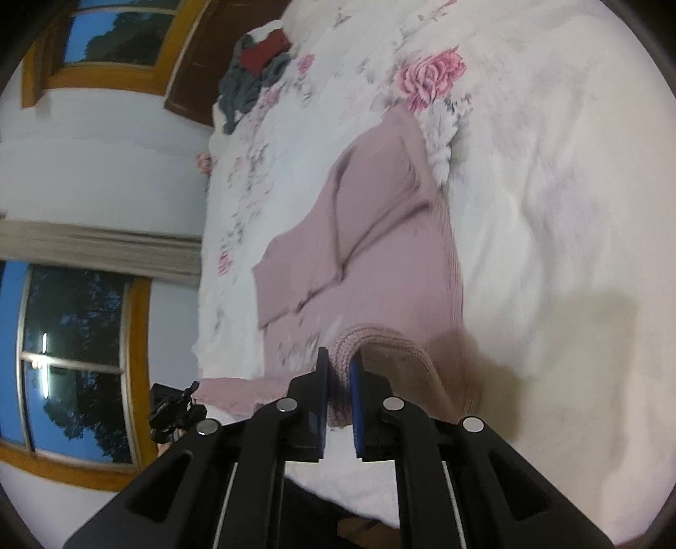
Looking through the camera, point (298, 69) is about 23.5 inches away.
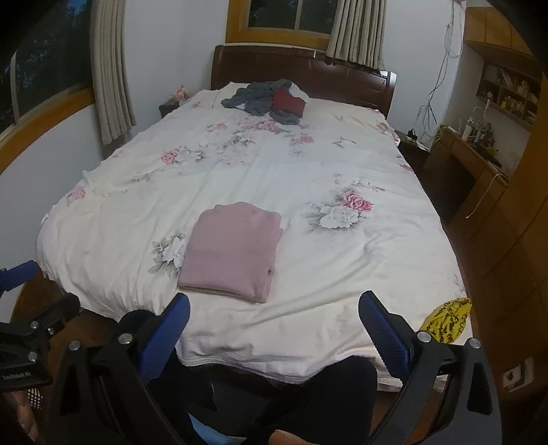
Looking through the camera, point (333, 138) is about 44.6 inches away.
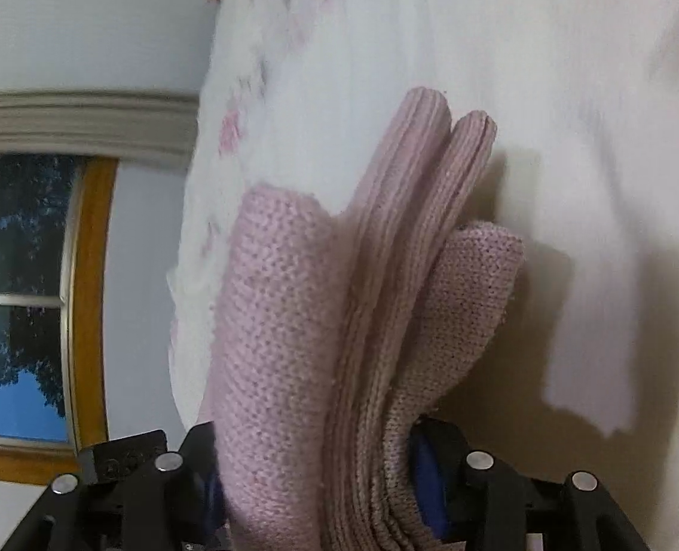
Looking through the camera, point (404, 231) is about 3.7 inches away.
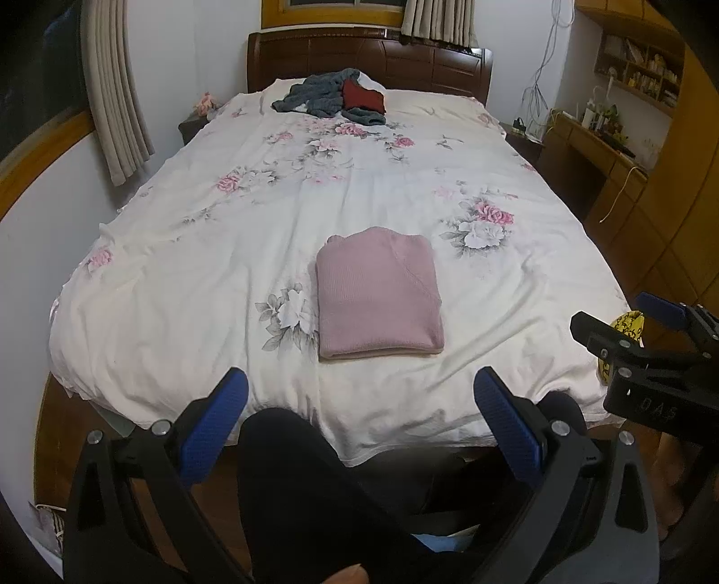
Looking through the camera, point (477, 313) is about 20.3 inches away.
